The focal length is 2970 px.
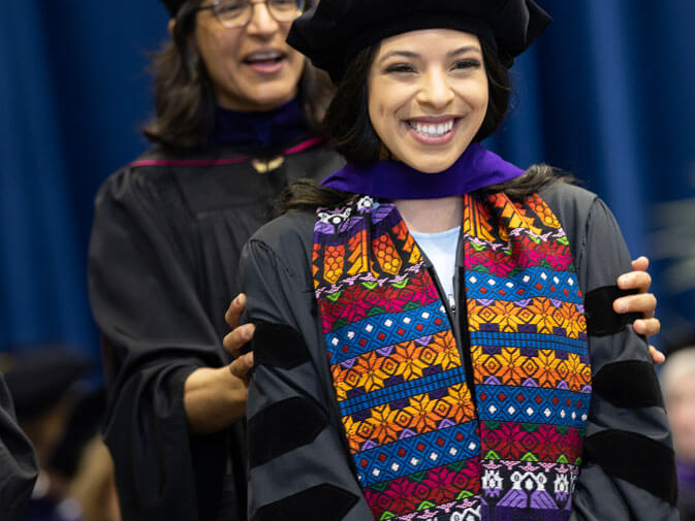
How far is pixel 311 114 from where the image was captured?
21.2ft

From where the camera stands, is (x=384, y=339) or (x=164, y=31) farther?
(x=164, y=31)

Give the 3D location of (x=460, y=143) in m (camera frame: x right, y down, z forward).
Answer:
(0.18, -0.19, 4.85)

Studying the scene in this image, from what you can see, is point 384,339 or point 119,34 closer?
point 384,339

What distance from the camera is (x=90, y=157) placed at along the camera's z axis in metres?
13.1

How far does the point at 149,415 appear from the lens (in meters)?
5.95

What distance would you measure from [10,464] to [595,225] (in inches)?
49.2

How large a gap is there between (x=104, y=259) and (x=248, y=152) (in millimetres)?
427

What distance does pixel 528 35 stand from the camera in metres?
5.09

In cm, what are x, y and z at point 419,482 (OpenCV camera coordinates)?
(11, 34, 458)

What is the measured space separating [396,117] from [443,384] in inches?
18.2

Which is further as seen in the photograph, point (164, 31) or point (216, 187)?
point (164, 31)

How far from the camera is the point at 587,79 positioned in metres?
14.1

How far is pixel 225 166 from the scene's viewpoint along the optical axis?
6.43 meters

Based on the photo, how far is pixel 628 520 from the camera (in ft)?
14.9

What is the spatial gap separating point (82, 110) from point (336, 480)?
8.60 meters

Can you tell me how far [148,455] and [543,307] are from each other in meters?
1.45

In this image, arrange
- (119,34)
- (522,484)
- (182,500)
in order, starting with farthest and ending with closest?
(119,34), (182,500), (522,484)

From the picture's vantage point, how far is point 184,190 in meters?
6.35

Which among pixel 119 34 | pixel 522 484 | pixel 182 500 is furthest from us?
pixel 119 34

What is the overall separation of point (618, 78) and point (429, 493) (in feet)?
32.2

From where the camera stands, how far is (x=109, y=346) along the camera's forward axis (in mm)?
6274

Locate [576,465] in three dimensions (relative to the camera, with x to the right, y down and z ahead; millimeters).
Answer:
(359, 322, 4675)
